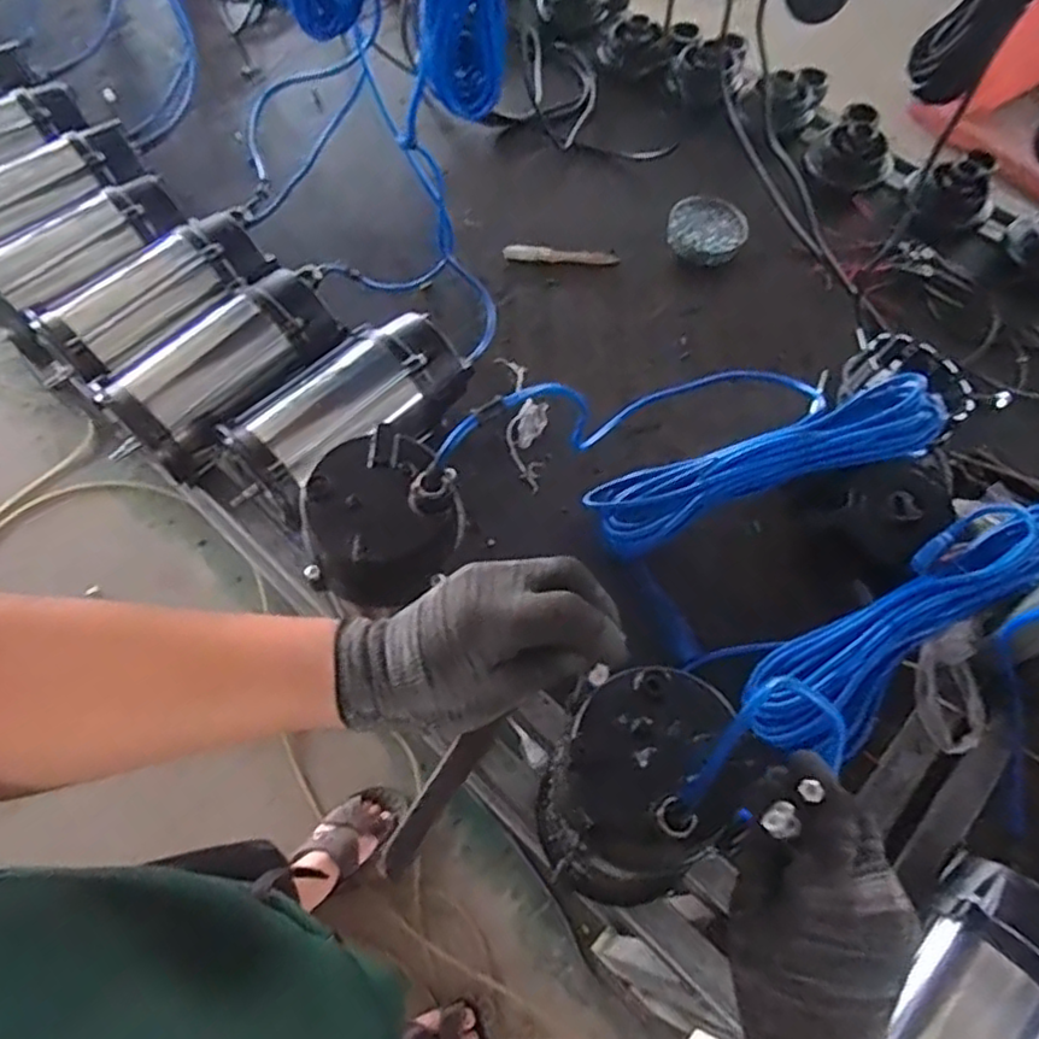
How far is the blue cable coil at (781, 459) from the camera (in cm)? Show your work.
Edges: (599, 525), (940, 398)
Actual size ≈ 38.1 cm
Size in pixels = √((940 − 599)² + (525 − 398)²) = 364 px
Focal length ≈ 740 px
Depth = focal length × actual size / size in pixels = 740 × 38.1 / 364 = 77.5 cm
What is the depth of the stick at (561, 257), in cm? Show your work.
Edges: (502, 252), (620, 260)
Actual size ≈ 16.3 cm
Size in pixels = √((620 − 502)² + (260 − 252)²) = 118 px
Depth = focal length × actual size / size in pixels = 740 × 16.3 / 118 = 102.2 cm
